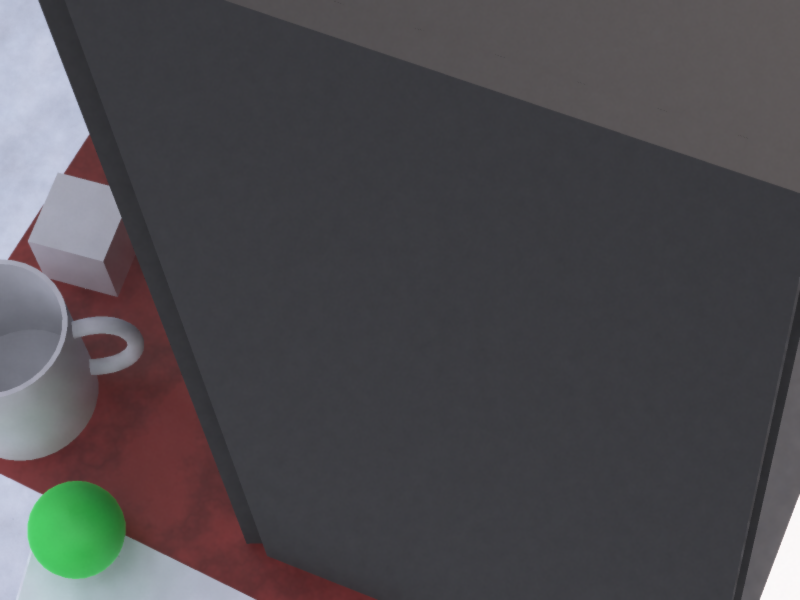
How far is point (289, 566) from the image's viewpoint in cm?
132.2

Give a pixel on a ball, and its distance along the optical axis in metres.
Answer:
(76, 529), 1.282 metres

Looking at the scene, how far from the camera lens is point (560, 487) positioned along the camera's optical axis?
1017 millimetres

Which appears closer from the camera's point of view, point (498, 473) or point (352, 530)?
point (498, 473)

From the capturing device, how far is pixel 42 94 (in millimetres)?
2423

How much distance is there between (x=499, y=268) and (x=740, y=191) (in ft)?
0.479

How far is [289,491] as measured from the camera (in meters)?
1.194

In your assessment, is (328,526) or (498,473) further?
(328,526)

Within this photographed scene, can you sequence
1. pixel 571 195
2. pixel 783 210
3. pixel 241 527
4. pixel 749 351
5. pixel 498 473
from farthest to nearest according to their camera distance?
pixel 241 527 → pixel 498 473 → pixel 749 351 → pixel 571 195 → pixel 783 210

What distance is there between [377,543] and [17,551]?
1058 mm

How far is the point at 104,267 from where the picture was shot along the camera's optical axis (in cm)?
136.9

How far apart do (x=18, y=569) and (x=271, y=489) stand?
1.043 m

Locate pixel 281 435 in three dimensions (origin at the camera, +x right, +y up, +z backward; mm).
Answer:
(-59, -67, -1117)

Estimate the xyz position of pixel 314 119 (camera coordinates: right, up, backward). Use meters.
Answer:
(-0.030, 0.064, -0.792)

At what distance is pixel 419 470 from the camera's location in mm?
1077

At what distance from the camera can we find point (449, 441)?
102.4cm

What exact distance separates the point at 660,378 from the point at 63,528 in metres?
0.519

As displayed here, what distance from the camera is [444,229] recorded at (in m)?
0.828
